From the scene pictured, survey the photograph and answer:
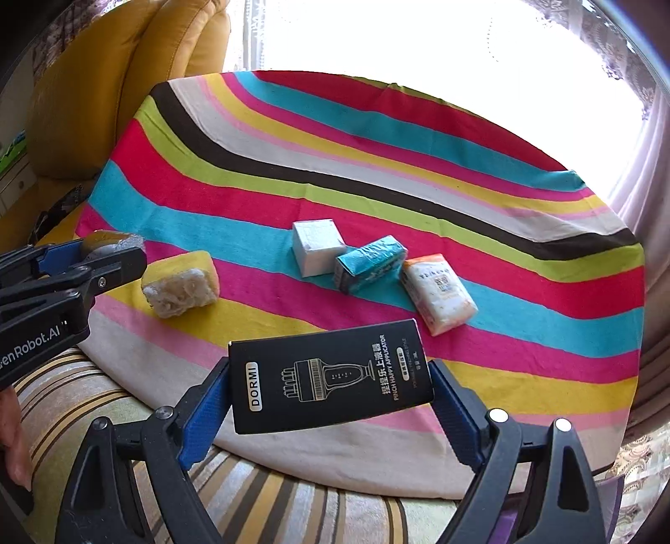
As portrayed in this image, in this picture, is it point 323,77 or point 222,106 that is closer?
point 222,106

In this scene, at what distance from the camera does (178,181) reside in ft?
1.036

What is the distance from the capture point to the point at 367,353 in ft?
0.326

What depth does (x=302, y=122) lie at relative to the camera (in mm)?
446

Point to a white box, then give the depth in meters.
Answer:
[316, 247], 0.226 meters

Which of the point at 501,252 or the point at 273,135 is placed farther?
the point at 273,135

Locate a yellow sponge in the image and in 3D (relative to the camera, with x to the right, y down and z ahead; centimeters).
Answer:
[182,285], at (-11.9, -0.2, 18.3)

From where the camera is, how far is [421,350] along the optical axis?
0.101m

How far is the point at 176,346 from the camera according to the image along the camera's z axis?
190 mm

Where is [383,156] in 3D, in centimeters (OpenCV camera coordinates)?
(10.1, -25.3, 44.6)

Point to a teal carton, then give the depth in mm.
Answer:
(369, 264), 225 mm

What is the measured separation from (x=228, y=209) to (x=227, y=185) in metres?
0.060

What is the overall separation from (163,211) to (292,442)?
0.320 m

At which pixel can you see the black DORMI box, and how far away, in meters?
(331, 379), 0.093 meters

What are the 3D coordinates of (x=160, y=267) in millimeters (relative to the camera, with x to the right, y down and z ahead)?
(-140, -16, 178)

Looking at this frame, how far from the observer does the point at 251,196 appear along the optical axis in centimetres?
32.2

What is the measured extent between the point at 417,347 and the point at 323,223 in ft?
0.578

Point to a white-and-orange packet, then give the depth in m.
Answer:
[438,293], 0.218 m

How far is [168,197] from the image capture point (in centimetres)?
30.1

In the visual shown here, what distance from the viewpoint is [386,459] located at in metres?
0.156

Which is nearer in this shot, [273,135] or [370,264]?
[370,264]

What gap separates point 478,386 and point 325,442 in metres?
0.143

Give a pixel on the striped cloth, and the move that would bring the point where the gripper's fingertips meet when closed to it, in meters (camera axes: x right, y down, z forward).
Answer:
(377, 218), offset (0.059, -0.125, 0.193)
